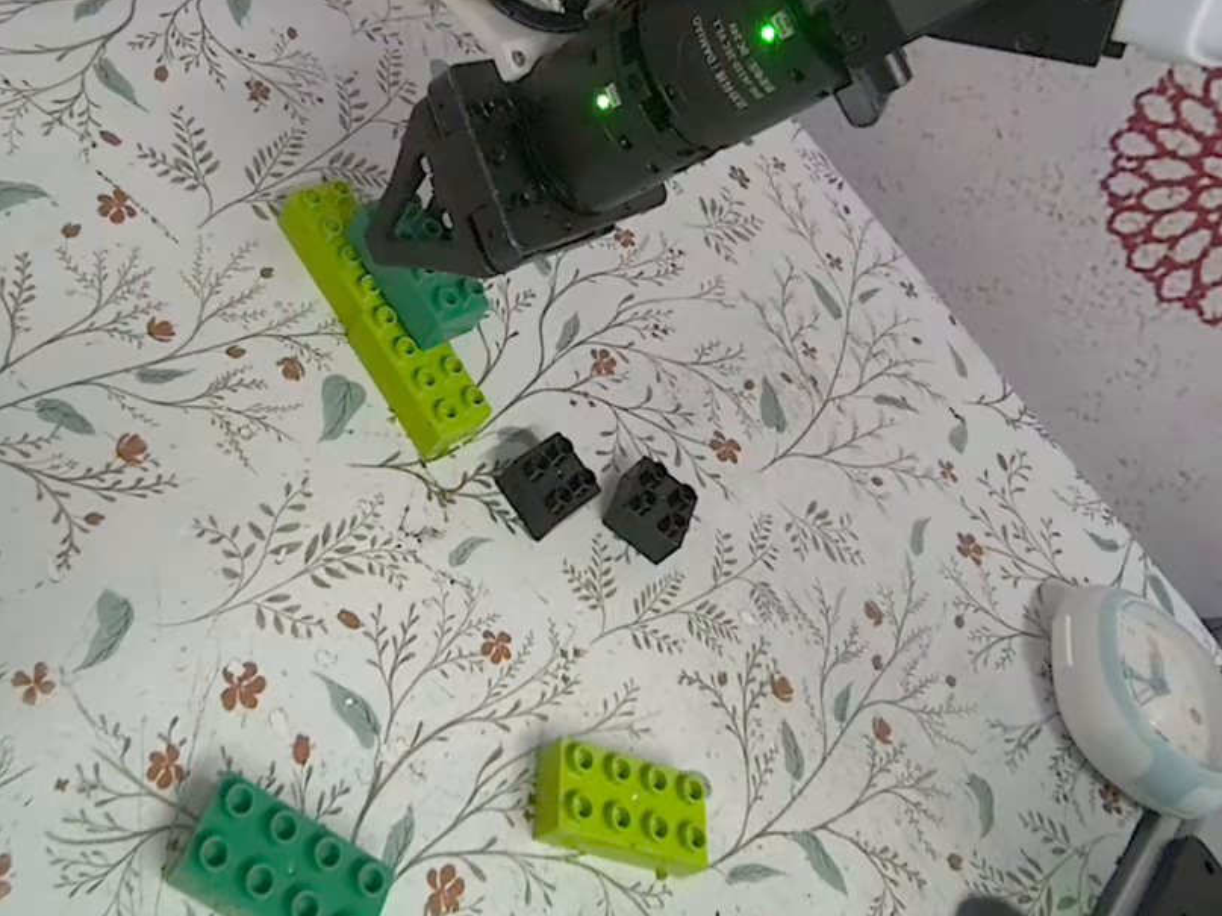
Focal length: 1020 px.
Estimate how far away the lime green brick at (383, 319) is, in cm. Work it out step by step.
Actual size: about 13.0 cm
Edge pixels: (300, 190), (462, 441)
Apparent size = sqrt((462 - 300)^2 + (441 - 190)^2) = 299 px
Depth = focal length * actual size / apparent size = 1020 * 13.0 / 299 = 44.3 cm
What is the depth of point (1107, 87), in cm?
62.8
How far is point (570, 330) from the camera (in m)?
0.515
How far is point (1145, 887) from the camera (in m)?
0.488
